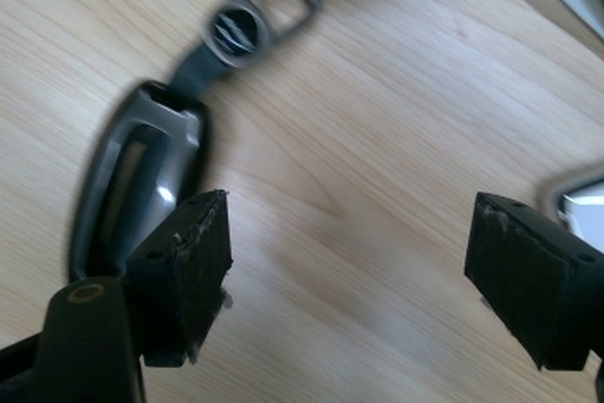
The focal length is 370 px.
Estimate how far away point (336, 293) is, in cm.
14.9
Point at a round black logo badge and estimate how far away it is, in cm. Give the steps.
Pixel: (235, 32)
Edge pixels: (213, 33), (257, 33)
Span in pixels = 257 - 213 = 44 px
Actual span ~ 1.4 cm
Depth = focal length * actual span / span in pixels = 370 * 1.4 / 44 = 11.8 cm
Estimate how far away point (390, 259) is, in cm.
14.7
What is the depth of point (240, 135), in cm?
14.0
